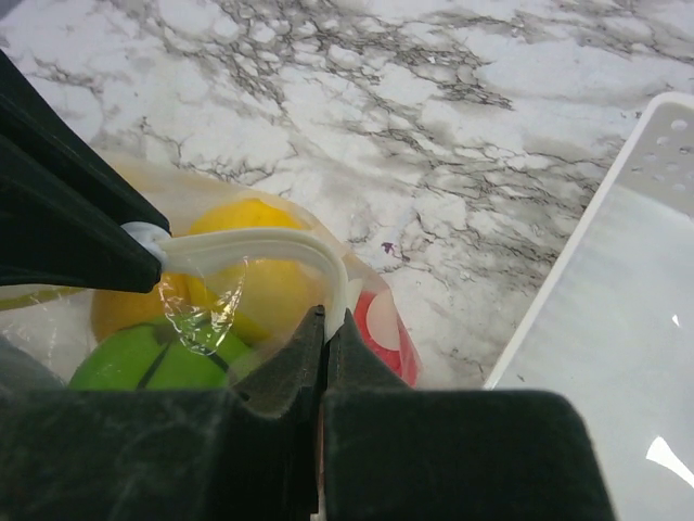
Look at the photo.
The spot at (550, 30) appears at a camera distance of 0.40 meters.
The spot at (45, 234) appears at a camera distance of 0.10 meters.
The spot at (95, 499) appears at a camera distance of 0.03 meters.
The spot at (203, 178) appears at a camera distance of 0.37 meters.
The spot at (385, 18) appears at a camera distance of 0.42 meters.
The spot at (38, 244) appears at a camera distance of 0.10 meters.
